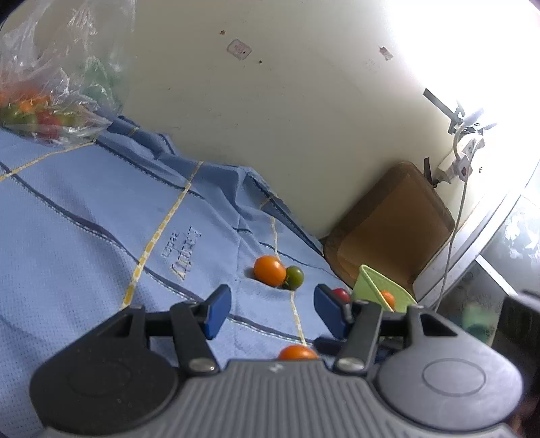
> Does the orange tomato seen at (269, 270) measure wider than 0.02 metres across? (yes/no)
Yes.
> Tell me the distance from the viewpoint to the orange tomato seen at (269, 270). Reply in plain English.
In this image, the depth of the orange tomato seen at (269, 270) is roughly 0.254 metres.
